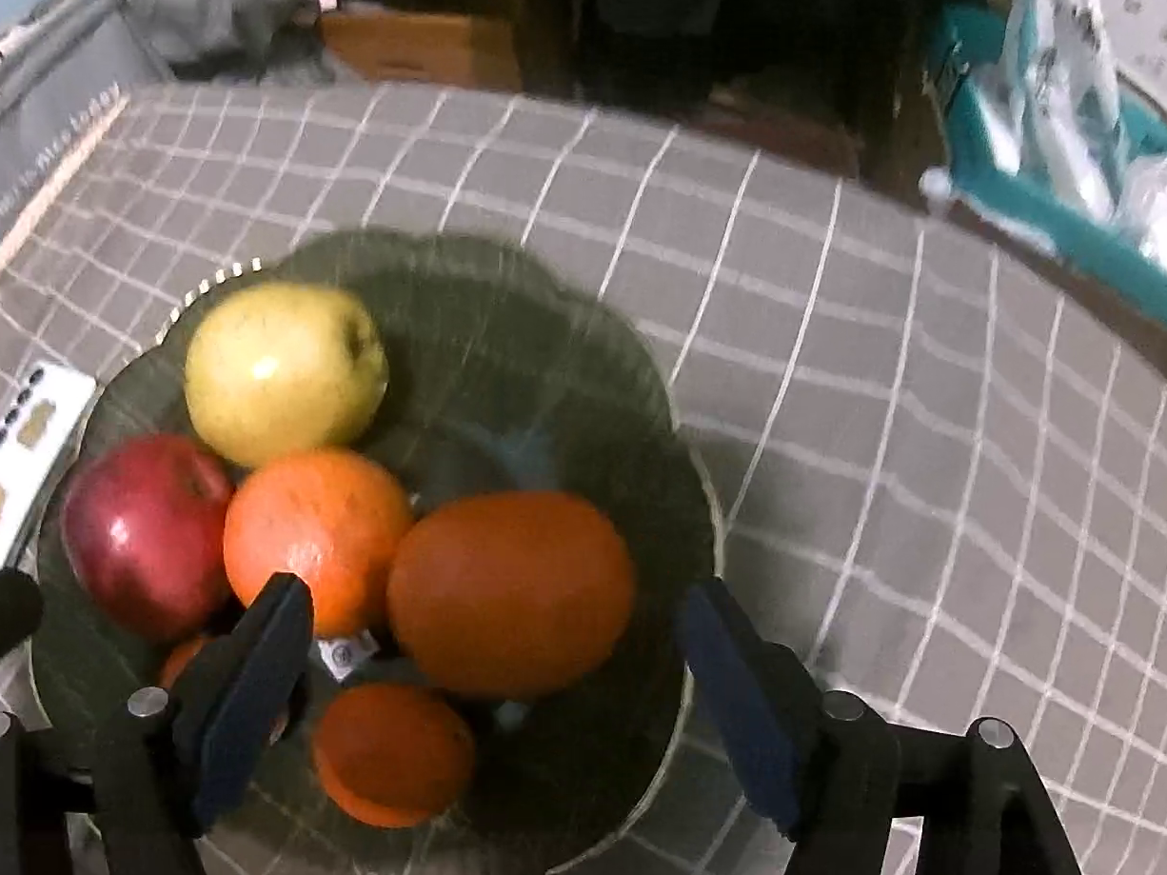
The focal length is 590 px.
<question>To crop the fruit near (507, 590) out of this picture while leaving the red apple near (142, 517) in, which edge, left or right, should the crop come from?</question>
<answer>Right.</answer>
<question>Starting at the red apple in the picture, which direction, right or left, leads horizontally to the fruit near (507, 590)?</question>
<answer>Right.</answer>
